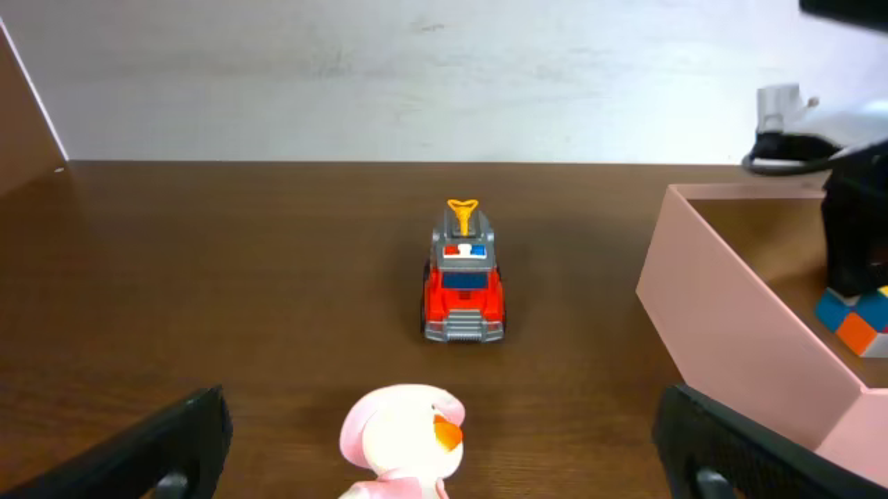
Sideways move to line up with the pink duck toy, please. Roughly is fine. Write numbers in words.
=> Left two centimetres
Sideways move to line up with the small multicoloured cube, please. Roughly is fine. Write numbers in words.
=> Right thirty centimetres
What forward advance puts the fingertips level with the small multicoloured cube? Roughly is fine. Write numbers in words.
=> Twenty centimetres
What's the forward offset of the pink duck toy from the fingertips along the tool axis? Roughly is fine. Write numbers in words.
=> Nine centimetres
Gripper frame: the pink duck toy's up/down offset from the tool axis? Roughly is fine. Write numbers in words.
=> Down eleven centimetres
